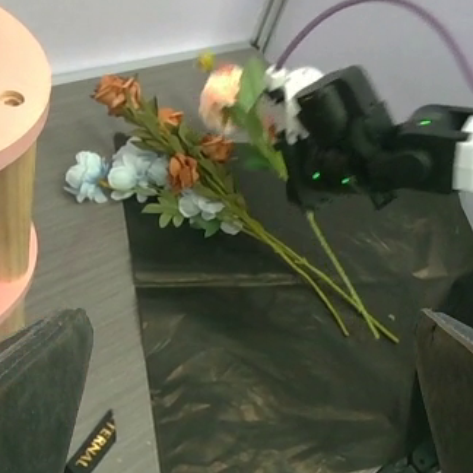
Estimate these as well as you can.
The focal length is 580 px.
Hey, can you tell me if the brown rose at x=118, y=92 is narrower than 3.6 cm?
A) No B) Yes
A
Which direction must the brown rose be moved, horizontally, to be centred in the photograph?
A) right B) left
A
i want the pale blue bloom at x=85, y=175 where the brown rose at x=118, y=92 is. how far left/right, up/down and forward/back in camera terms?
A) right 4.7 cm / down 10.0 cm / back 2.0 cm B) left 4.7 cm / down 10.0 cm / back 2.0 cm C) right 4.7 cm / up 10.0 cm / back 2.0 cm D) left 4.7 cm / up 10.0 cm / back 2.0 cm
C
